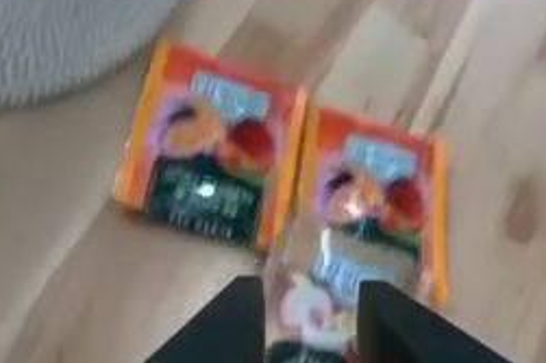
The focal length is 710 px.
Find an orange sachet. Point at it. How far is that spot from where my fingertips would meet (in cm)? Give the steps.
Where the fingertips would meet: at (324, 315), depth ~ 11.0 cm
Orange sachet: at (207, 166), depth ~ 26.5 cm
Forward = object depth - fingertip depth = 26.5 - 11.0 = 15.5 cm
Right of the fingertips ~ -2.9 cm
Down from the fingertips ~ -2.9 cm
Total distance = sqrt(forward**2 + right**2 + down**2) = sqrt(15.5**2 + (-2.9)**2 + (-2.9)**2) = 16.0 cm
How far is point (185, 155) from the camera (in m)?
0.264
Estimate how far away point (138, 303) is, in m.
0.239
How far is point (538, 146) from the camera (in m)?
0.339
